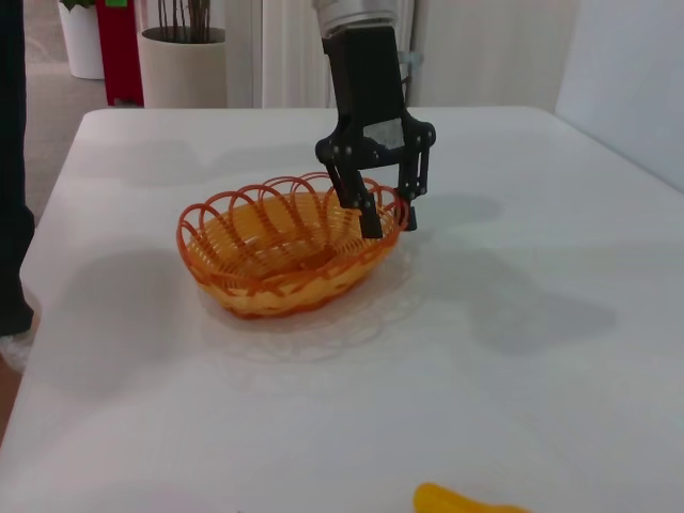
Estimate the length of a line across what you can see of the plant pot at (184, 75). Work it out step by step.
Real size: about 28.6 cm
Opposite edges: (141, 67), (224, 67)
Size in the image = 224 - 141 = 83 px
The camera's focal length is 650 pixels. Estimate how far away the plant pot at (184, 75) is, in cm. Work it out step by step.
Distance = focal length * real size / size in the image = 650 * 28.6 / 83 = 224.0 cm
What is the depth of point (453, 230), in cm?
55.3
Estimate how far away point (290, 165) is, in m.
0.666
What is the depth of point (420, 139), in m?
0.445
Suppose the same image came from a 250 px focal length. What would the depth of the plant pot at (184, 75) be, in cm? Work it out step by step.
Distance = focal length * real size / size in the image = 250 * 28.6 / 83 = 86.1 cm
